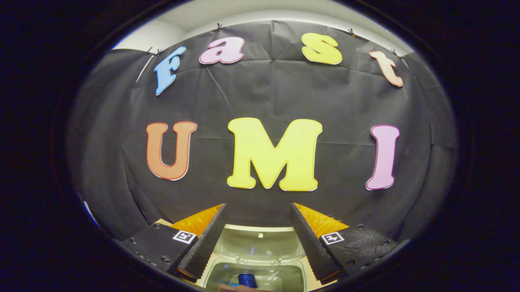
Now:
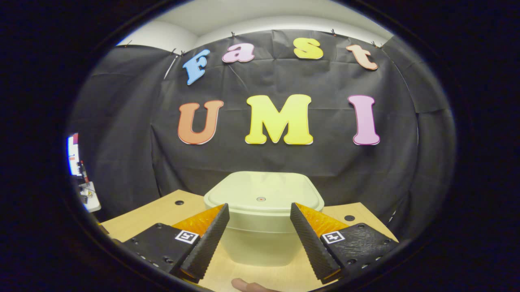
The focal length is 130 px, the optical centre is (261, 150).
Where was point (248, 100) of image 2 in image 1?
[229, 125]
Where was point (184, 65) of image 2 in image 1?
[155, 68]
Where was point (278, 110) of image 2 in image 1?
[274, 143]
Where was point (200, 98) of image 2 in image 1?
[168, 116]
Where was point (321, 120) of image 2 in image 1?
[331, 159]
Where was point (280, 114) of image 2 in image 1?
[276, 150]
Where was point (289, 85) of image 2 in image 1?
[292, 103]
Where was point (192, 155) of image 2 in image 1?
[165, 190]
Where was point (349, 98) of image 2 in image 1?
[372, 130]
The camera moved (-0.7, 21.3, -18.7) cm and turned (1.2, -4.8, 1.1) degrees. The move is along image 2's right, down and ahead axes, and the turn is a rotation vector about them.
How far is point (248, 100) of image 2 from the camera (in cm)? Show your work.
Same point in image 1: (229, 125)
Lens distortion: too large to triangulate
Depth ≈ 66.5 cm
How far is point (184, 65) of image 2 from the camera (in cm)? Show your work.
Same point in image 1: (155, 68)
Lens distortion: too large to triangulate
Depth ≈ 68.7 cm
